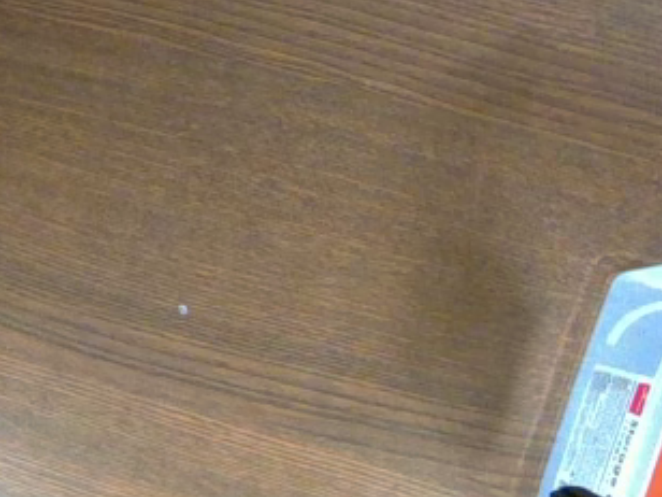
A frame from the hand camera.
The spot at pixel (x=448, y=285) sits 354mm from the camera.
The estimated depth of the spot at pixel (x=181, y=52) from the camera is 354mm.
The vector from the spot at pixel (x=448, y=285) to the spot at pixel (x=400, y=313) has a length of 27mm.
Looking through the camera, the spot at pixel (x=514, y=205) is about 358mm away.
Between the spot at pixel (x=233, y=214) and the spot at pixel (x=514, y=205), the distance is 137mm.
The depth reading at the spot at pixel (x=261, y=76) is 356mm.
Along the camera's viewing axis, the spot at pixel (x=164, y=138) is 351mm out.
